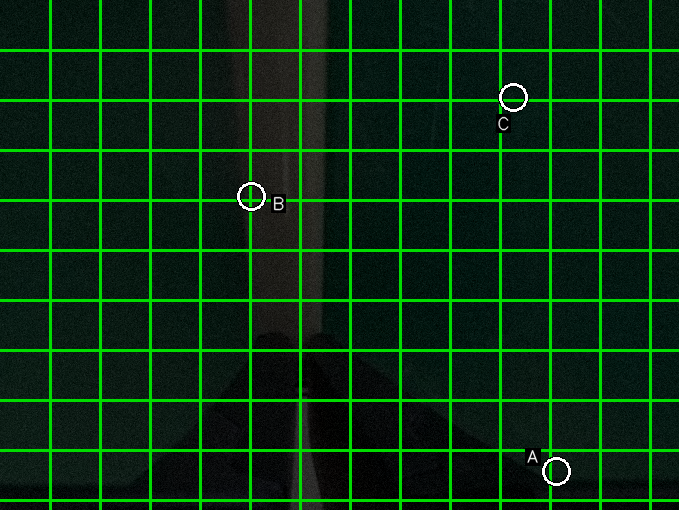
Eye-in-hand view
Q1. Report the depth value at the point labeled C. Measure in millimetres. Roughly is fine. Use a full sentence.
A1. The picture puts the point labeled C at a depth of 101 millimetres.

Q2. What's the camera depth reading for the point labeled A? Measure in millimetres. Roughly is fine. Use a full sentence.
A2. The camera is separated from the point labeled A by 113 millimetres.

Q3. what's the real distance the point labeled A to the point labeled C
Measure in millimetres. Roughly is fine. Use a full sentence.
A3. Measured in 3D, the distance from the point labeled A to the point labeled C is 68 millimetres.

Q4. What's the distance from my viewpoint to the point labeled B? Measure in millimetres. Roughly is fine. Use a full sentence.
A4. The distance from the camera to the point labeled B comes out to 103 millimetres.

